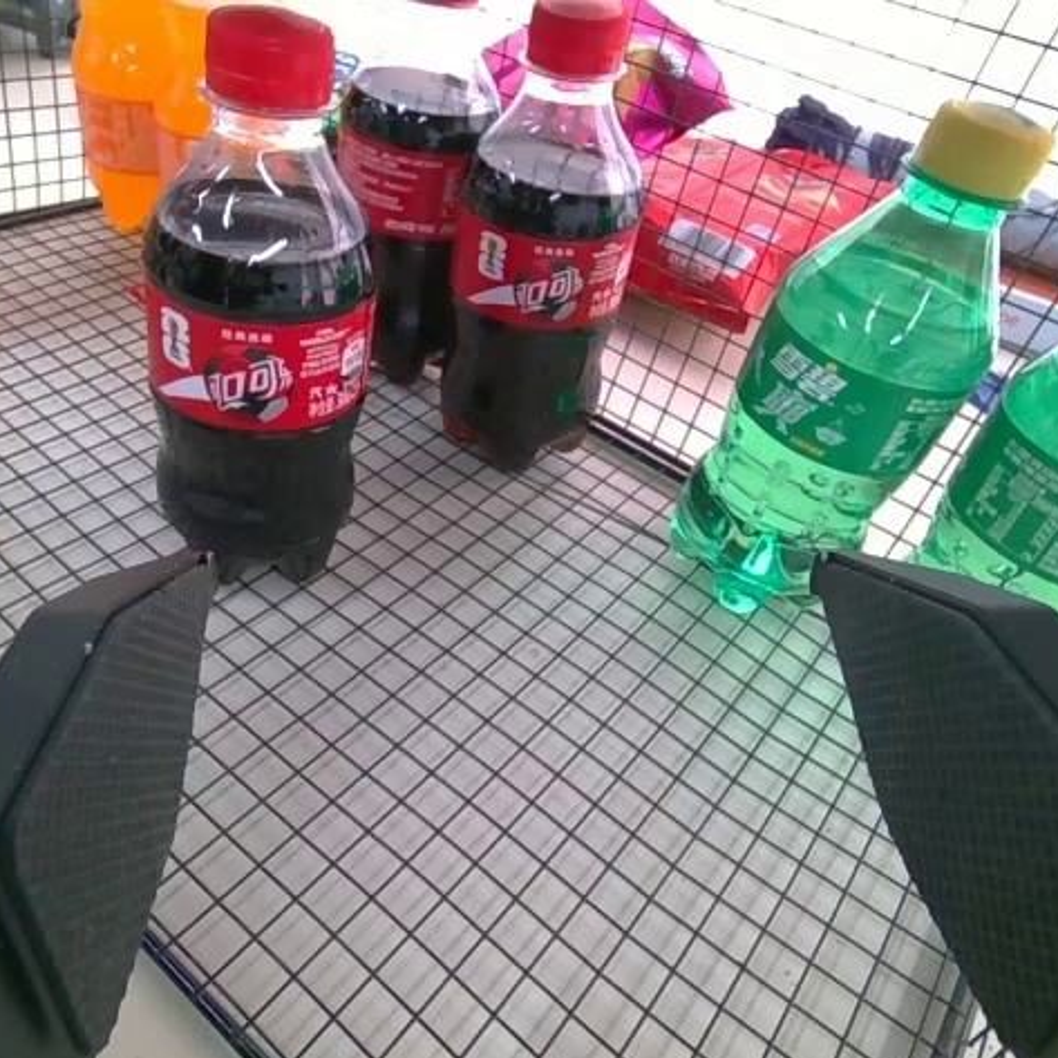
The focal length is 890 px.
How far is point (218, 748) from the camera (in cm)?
24.0
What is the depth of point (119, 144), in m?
0.416
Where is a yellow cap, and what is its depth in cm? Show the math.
Location: (983, 153)
Edge pixels: (929, 123), (1033, 175)
Size in pixels = √((1033 − 929)² + (175 − 123)²) = 116 px
True size ≈ 2.8 cm
Depth = focal length × true size / size in pixels = 890 × 2.8 / 116 = 21.5 cm
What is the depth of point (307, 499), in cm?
26.5
